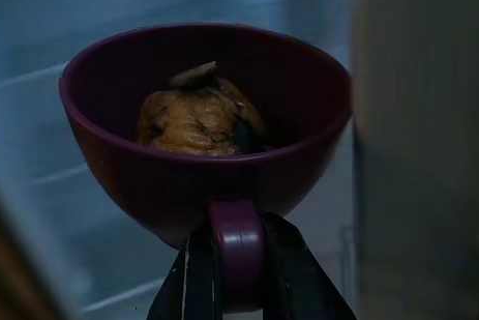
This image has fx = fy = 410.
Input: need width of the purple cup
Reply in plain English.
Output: Approximately 0.087 m.
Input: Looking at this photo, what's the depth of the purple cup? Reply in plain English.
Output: It's about 0.107 m away.
